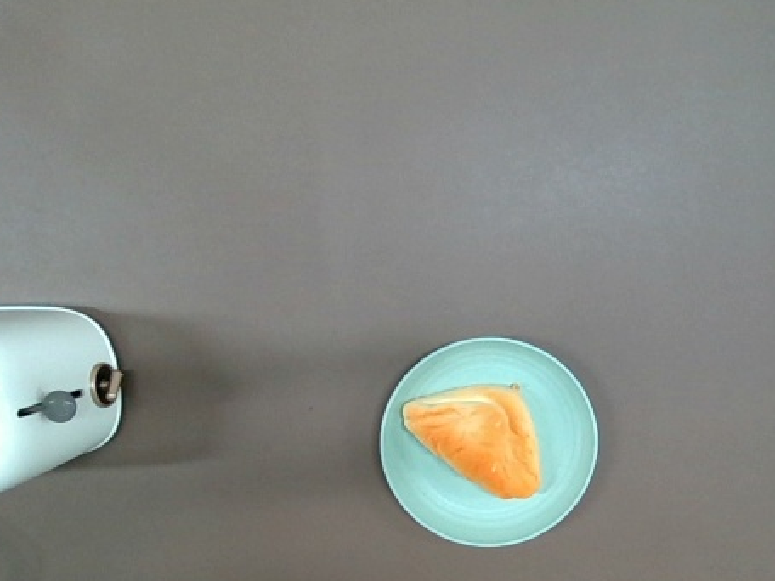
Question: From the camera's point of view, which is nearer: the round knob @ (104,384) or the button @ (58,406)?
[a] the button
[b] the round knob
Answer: a

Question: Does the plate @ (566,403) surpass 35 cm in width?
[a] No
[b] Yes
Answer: a

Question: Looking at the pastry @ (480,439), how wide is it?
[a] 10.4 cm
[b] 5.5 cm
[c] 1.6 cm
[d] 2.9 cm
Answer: a

